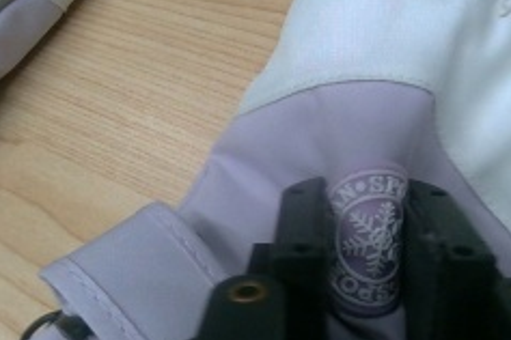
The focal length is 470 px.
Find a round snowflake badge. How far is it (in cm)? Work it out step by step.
Position in the image: (371, 239)
Edge pixels: (367, 171), (367, 317)
Apparent span = 317 - 171 = 146 px
Actual span ≈ 2.9 cm
Depth = focal length · actual span / apparent span = 470 · 2.9 / 146 = 9.3 cm
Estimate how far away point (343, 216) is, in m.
0.094
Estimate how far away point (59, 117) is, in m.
0.156
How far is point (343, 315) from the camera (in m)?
0.092
